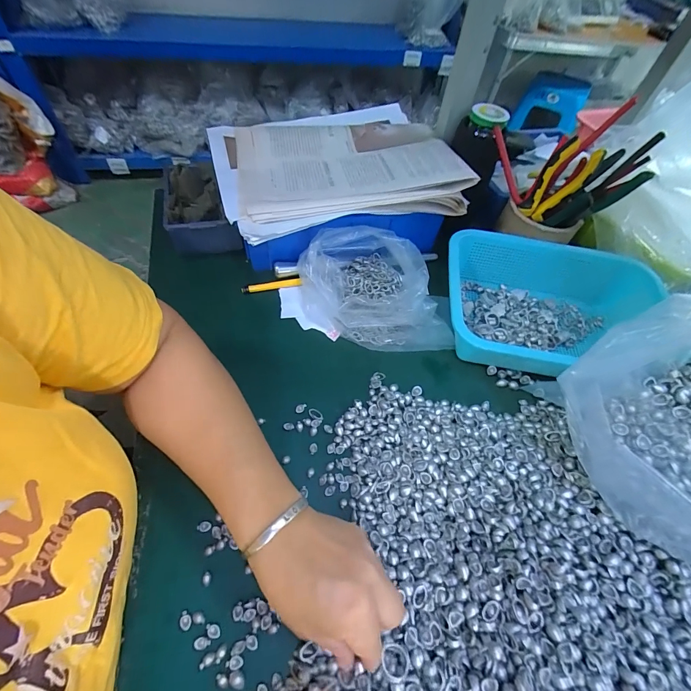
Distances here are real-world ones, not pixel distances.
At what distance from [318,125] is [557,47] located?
1.322m

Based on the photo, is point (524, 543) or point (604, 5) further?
point (604, 5)

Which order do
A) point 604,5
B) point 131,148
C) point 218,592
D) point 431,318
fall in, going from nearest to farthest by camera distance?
point 218,592
point 431,318
point 604,5
point 131,148

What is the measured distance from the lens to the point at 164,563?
285mm

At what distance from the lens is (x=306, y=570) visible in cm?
21.9

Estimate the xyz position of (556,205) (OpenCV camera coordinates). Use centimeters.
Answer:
(26.0, -17.2, 42.7)

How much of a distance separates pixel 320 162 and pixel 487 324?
0.311m

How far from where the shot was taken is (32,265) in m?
0.181

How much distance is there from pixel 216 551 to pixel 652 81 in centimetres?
78.8

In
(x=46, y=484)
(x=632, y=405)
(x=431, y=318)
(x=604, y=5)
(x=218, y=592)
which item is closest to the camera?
(x=46, y=484)

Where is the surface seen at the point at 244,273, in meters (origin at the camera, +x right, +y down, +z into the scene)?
(-0.144, -0.104, 0.496)

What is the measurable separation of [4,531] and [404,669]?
0.264 meters

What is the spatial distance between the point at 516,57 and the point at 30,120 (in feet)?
7.579

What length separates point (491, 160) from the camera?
47.8cm

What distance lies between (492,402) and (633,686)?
0.233 meters

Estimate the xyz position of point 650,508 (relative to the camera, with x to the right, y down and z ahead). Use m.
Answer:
(0.247, 0.132, 0.281)

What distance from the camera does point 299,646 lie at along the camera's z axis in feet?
0.851

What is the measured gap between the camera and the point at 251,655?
25.5 centimetres

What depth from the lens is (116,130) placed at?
85.18 inches

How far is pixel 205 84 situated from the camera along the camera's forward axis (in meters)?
2.031

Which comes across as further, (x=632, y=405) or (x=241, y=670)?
(x=632, y=405)

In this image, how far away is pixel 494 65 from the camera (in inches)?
51.97

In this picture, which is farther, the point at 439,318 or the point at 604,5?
the point at 604,5
